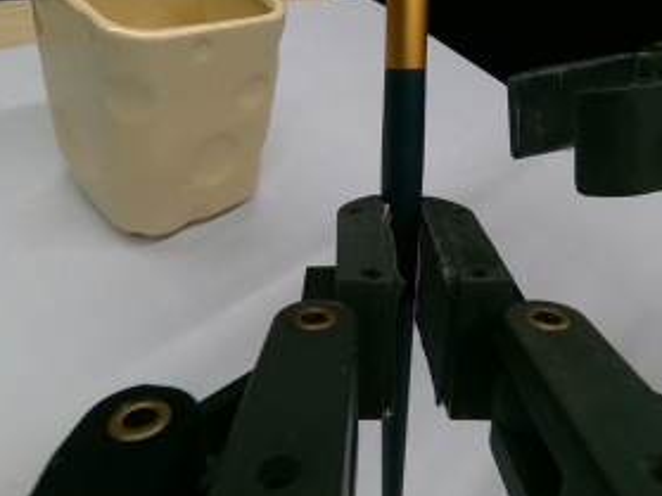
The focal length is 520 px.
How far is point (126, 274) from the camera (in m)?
0.24
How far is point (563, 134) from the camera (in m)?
0.15
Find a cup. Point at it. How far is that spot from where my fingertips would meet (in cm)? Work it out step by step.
Where the fingertips would meet: pixel (413, 251), depth: about 11.2 cm
Cup: pixel (148, 134), depth: about 20.3 cm
Forward = object depth - fingertip depth = 20.3 - 11.2 = 9.1 cm
Right of the fingertips: about -9.7 cm
Down from the fingertips: about -4.5 cm
Straight-line distance = sqrt(forward^2 + right^2 + down^2) = sqrt(9.1^2 + (-9.7)^2 + (-4.5)^2) = 14.0 cm
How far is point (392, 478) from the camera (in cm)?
12.8
